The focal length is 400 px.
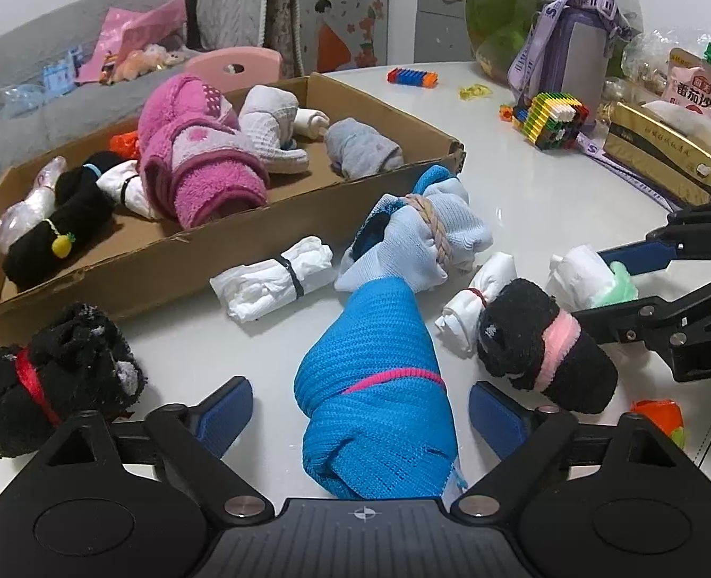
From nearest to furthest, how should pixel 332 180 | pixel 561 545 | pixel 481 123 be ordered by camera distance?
1. pixel 561 545
2. pixel 332 180
3. pixel 481 123

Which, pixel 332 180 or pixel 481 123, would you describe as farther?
pixel 481 123

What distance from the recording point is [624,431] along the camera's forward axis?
2.98 inches

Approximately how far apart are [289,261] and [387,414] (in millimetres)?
103

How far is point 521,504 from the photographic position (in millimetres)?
59

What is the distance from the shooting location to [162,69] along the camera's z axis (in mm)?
943

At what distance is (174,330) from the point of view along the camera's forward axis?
18.0 centimetres

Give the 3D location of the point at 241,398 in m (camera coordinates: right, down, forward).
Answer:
(-0.039, 0.037, 0.127)

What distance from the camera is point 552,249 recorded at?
0.751 ft

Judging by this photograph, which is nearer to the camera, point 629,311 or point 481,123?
point 629,311

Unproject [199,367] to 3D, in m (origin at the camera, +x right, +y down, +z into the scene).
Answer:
(-0.070, 0.035, 0.166)

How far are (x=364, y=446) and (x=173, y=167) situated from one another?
17.4cm

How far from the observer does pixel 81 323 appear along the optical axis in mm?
131

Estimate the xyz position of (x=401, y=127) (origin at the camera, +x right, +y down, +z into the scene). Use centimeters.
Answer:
(3.2, -11.5, 26.4)

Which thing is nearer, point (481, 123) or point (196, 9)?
point (481, 123)

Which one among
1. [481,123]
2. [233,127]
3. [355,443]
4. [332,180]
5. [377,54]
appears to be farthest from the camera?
[377,54]

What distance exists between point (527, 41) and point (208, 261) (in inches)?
17.49

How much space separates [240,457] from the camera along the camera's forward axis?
0.447 feet

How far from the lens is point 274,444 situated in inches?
5.54

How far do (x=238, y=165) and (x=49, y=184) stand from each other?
0.19m

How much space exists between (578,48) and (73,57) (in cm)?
149.6

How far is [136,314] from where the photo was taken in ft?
0.61

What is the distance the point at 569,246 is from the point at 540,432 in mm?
189
